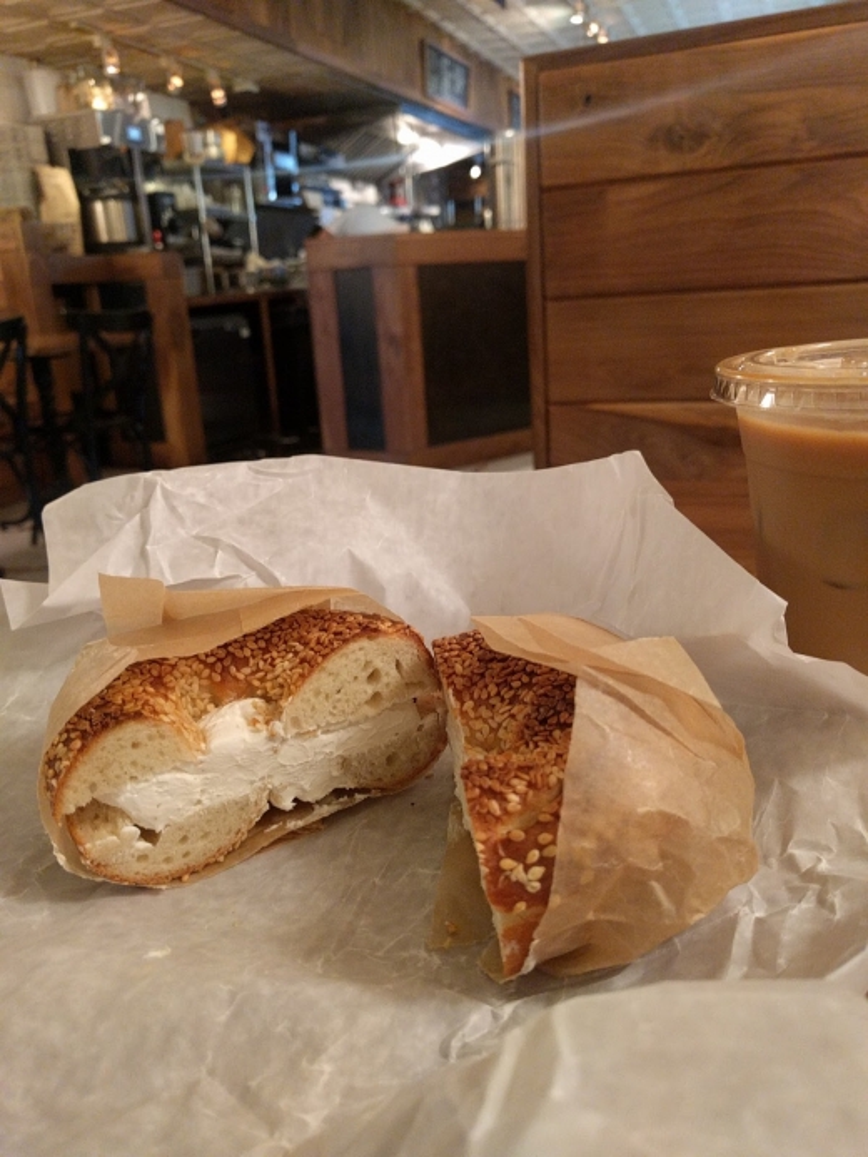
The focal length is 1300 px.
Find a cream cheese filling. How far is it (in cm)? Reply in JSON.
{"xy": [259, 763], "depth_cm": 35.6}
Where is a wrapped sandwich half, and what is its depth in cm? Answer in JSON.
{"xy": [231, 730], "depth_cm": 35.0}
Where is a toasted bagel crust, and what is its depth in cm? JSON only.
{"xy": [211, 680], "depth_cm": 36.0}
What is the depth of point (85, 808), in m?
0.343
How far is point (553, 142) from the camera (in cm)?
54.0
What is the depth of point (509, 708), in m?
0.336
